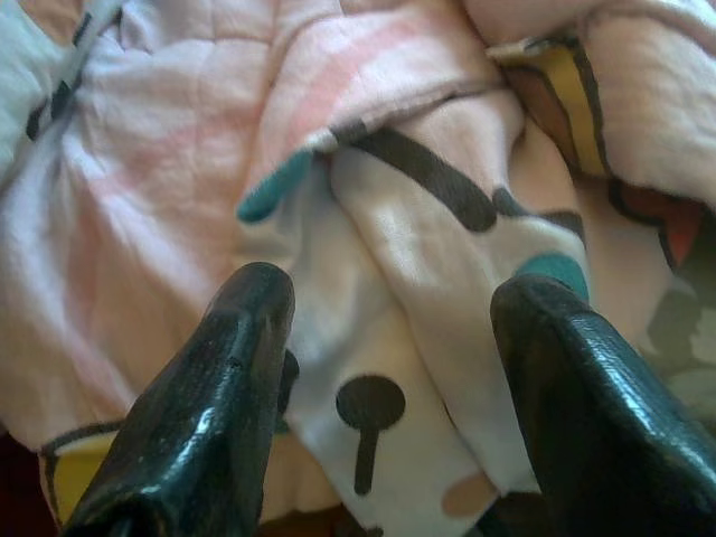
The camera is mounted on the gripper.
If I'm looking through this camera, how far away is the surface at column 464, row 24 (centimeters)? 15.1cm
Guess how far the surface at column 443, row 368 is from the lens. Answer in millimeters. 121mm
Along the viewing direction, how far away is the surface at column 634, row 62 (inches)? 4.7in
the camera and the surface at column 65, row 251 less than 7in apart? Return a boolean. True
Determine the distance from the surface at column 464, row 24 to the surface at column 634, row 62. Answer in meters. 0.057m
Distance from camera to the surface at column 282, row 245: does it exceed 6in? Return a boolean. False
